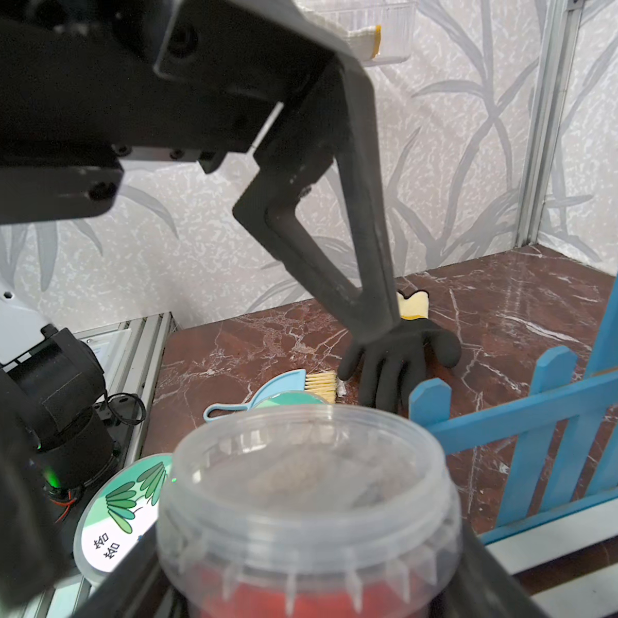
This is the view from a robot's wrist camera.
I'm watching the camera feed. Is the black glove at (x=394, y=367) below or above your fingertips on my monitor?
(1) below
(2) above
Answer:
(2) above
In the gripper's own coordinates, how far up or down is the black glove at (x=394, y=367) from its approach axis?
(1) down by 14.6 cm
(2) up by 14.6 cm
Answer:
(1) down by 14.6 cm
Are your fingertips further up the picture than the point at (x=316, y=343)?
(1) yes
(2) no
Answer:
(2) no
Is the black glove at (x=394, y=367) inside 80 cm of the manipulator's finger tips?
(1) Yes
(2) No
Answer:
(1) Yes
